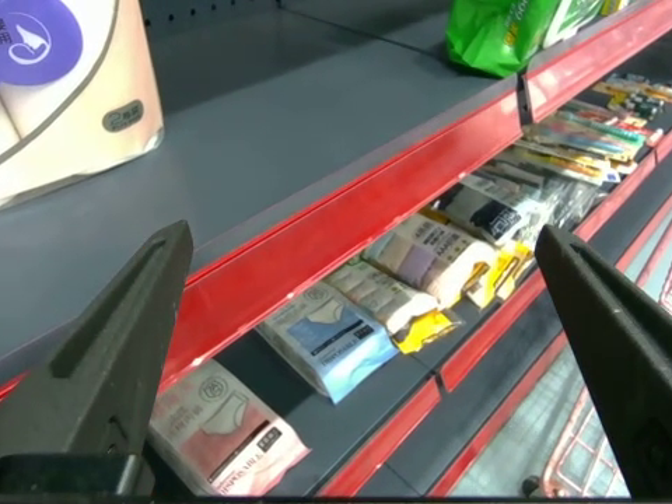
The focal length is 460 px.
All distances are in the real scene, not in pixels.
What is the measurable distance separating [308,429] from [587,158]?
2.636 feet

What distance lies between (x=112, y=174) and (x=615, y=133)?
1134mm

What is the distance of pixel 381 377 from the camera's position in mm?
637

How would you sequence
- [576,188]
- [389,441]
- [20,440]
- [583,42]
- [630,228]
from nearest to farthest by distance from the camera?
[20,440] < [583,42] < [389,441] < [576,188] < [630,228]

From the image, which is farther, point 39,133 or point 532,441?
point 532,441

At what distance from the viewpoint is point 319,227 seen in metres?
0.254

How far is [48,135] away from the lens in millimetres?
240

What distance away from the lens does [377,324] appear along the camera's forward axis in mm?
652

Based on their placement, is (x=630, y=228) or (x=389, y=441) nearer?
(x=389, y=441)

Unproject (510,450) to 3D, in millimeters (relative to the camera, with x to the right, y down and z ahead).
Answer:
(395, 451, 1040)

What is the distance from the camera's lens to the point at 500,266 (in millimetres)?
728

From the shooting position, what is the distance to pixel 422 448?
0.926 meters

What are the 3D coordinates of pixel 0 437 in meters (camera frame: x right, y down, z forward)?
(-0.051, 0.028, 0.069)

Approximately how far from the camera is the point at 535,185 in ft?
2.847

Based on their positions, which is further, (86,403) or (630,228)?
(630,228)

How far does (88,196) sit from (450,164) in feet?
0.750

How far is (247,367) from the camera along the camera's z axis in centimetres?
65.0

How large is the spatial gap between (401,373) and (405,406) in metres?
0.047

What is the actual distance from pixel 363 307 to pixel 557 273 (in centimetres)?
56.3

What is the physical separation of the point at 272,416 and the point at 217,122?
1.211ft

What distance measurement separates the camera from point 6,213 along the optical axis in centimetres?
24.6

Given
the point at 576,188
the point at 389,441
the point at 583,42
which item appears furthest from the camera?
the point at 576,188

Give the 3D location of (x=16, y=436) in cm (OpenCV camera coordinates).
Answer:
(-4.9, 2.8, 6.9)
